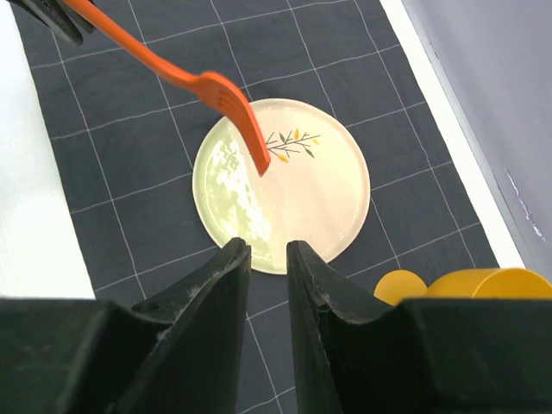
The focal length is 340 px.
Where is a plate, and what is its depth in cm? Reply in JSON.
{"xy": [311, 197], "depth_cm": 40.5}
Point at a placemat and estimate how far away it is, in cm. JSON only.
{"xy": [127, 131], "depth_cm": 39.0}
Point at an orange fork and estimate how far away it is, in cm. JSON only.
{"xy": [219, 94], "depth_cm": 14.3}
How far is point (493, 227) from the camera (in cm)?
44.4
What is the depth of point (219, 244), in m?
0.375
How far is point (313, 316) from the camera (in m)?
0.071
